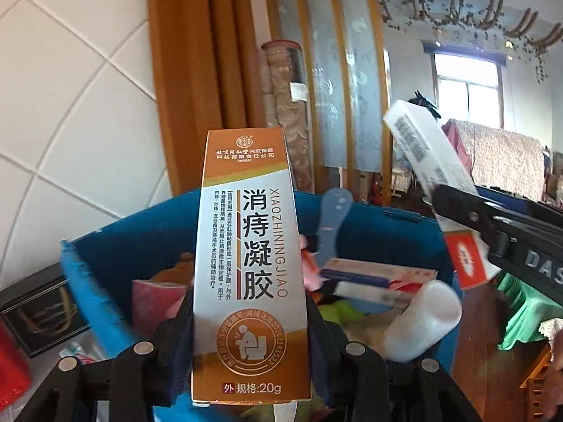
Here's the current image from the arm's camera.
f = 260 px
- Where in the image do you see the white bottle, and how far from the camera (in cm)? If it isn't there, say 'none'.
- (423, 319), 15.3 centimeters
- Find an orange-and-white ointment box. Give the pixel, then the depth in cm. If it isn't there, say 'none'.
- (248, 251), 11.2 centimeters
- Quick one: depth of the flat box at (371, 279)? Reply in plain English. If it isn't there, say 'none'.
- The depth of the flat box at (371, 279) is 24.4 centimeters.
